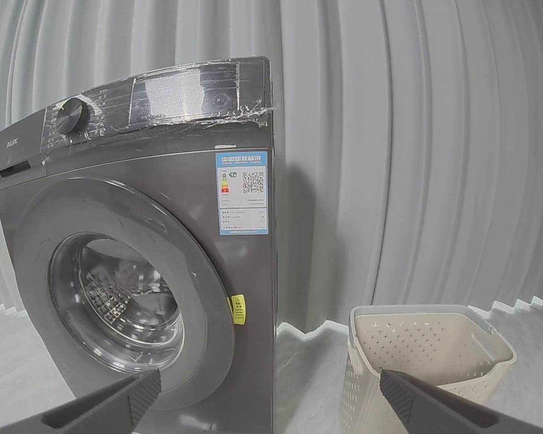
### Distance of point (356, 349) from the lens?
440 mm.

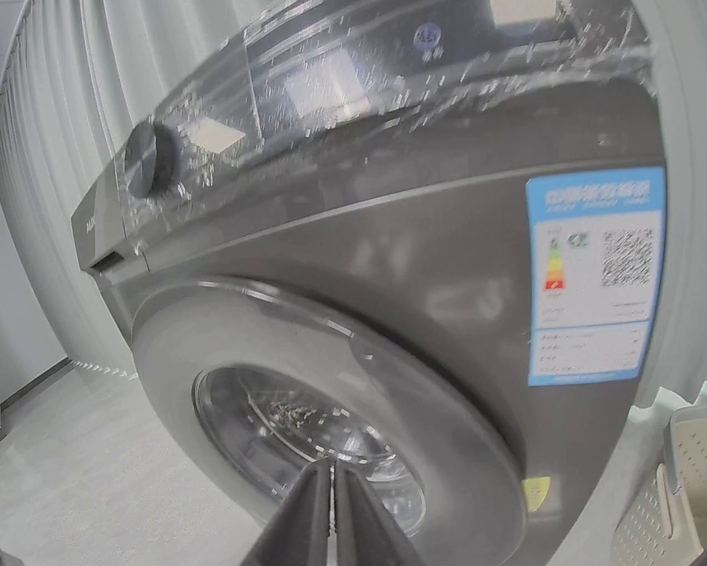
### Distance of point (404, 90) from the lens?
110 mm.

